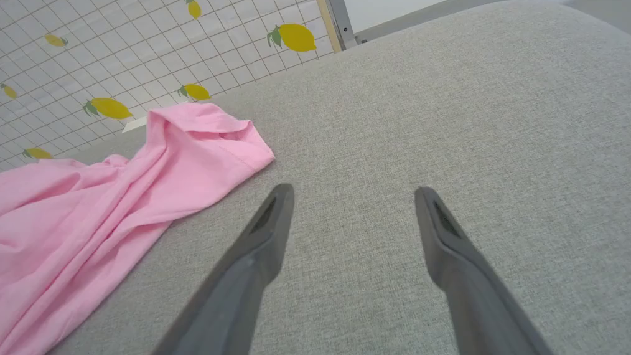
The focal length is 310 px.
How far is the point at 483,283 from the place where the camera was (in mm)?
66

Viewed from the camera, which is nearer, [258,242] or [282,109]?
[258,242]

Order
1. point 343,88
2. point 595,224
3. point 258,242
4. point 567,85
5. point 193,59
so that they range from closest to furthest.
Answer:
point 258,242
point 595,224
point 567,85
point 343,88
point 193,59

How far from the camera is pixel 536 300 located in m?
0.14

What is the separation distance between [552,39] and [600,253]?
0.719 feet

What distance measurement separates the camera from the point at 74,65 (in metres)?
0.83

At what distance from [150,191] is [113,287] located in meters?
0.08

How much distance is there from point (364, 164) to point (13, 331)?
0.873 feet

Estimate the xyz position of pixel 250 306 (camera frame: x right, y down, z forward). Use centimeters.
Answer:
(-1.5, 3.1, 7.6)

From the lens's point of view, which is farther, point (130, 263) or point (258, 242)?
point (130, 263)

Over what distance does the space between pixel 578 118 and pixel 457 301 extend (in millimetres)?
210

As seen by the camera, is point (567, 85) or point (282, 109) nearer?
point (567, 85)

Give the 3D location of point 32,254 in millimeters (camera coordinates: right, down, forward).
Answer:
(-208, 57, 240)

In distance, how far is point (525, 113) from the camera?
0.21 m

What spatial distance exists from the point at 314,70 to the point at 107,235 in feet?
0.85

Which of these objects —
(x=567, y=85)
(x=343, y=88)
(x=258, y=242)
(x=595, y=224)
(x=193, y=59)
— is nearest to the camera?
(x=258, y=242)

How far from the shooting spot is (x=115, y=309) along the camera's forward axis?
0.23 meters

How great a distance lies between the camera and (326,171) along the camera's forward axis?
0.777ft

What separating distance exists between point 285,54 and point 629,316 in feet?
2.80

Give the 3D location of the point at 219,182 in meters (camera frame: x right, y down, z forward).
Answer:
(-0.077, 0.004, 0.257)

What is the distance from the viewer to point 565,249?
0.498 feet

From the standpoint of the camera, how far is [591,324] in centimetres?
13.0

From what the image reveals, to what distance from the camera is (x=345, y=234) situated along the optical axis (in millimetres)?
198
